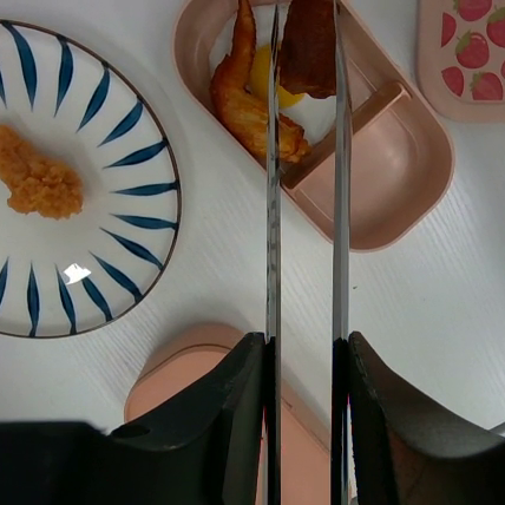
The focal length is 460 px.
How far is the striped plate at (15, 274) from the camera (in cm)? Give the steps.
Actual size ≈ 20.1 cm
Edges: (48, 32), (48, 336)
Apparent size = 336 - 32 = 304 px
Depth = focal length * actual size / apparent size = 460 * 20.1 / 304 = 30.4 cm
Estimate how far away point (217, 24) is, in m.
0.284
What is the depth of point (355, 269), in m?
0.354
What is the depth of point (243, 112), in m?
0.278
